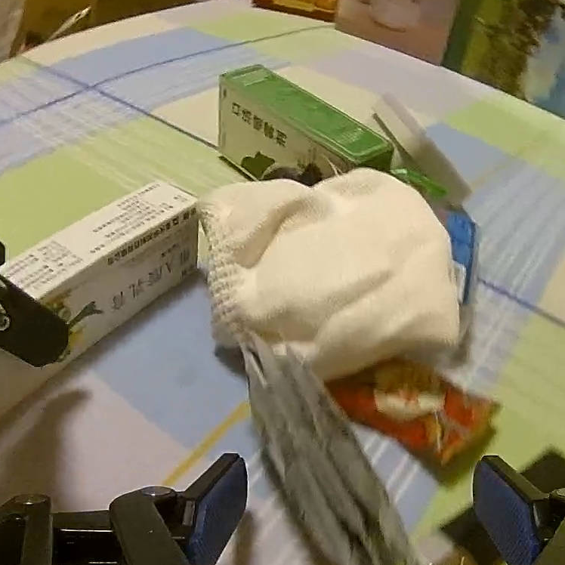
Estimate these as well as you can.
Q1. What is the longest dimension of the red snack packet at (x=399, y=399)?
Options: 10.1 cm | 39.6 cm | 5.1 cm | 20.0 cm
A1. 5.1 cm

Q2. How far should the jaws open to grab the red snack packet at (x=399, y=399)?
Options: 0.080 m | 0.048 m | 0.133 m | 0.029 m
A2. 0.029 m

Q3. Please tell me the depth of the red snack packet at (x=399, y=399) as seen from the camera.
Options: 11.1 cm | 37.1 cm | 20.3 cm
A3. 20.3 cm

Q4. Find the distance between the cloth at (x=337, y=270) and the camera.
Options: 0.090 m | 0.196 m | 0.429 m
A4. 0.196 m

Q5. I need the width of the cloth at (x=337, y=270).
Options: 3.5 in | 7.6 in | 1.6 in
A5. 3.5 in

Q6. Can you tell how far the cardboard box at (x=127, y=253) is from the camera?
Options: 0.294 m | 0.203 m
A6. 0.203 m

